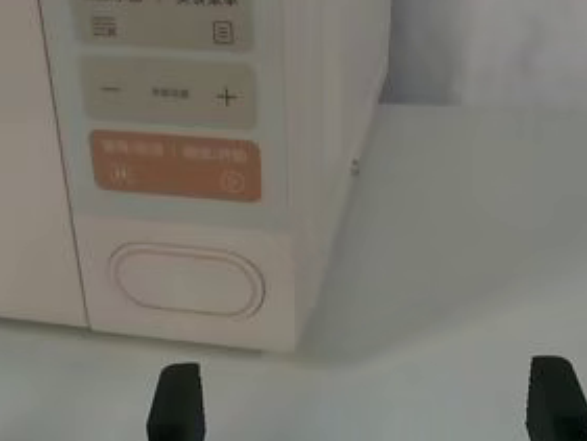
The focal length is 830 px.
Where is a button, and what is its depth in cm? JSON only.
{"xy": [172, 279], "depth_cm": 29.6}
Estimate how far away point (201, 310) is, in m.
0.300
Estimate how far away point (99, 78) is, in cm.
26.6
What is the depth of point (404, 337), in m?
0.330
